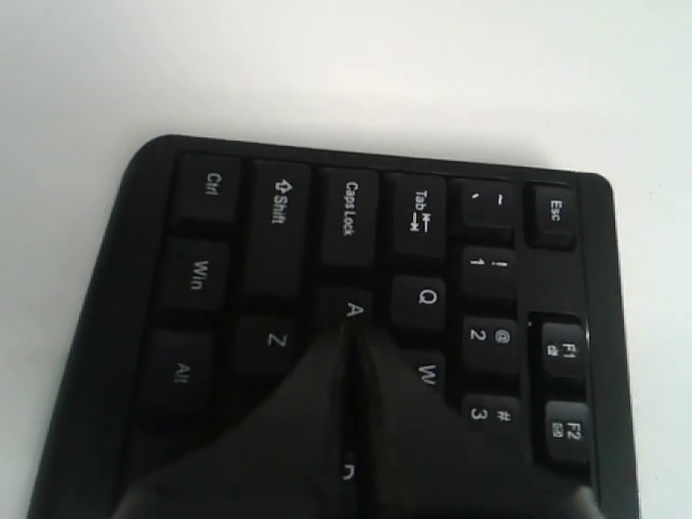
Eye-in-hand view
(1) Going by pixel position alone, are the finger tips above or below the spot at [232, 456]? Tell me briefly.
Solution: In the camera image, the finger tips are above the spot at [232, 456].
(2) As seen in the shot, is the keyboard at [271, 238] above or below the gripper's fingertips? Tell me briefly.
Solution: The keyboard at [271, 238] appears above the gripper's fingertips in the shot.
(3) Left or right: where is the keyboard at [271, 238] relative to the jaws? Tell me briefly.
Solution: To reach the keyboard at [271, 238], the hand has to go left.
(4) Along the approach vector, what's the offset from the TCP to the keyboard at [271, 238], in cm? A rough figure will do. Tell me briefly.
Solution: Looking down the gripper's axis, the fingertips are behind the keyboard at [271, 238] by 3cm.
